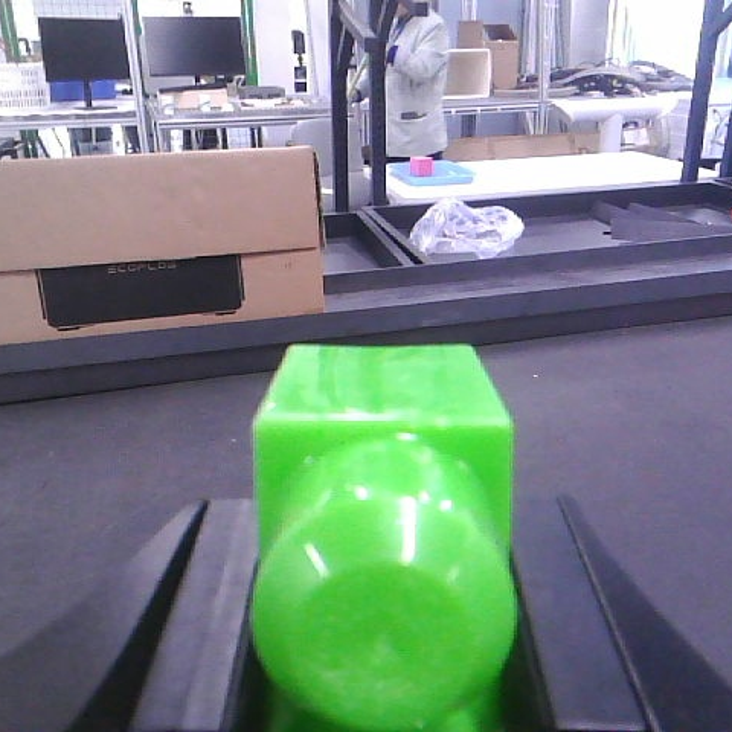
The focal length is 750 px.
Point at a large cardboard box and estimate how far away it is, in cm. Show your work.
Position in the image: (69, 247)
Endpoints: (114, 155), (127, 330)
Apparent size = sqrt((127 - 114)**2 + (330 - 155)**2) = 175 px
Actual size ~ 21.0 cm
Depth = focal length * actual size / apparent size = 750 * 21.0 / 175 = 90.0 cm
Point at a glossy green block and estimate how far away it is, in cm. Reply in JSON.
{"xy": [383, 593], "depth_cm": 7.6}
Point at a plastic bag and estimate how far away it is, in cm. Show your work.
Position in the image: (455, 227)
Endpoints: (414, 224), (522, 233)
Apparent size = sqrt((522 - 414)**2 + (233 - 224)**2) = 108 px
Actual size ~ 25.1 cm
Depth = focal length * actual size / apparent size = 750 * 25.1 / 108 = 174.3 cm
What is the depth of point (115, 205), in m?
0.887
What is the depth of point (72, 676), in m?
0.074
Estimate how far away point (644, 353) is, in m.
1.020
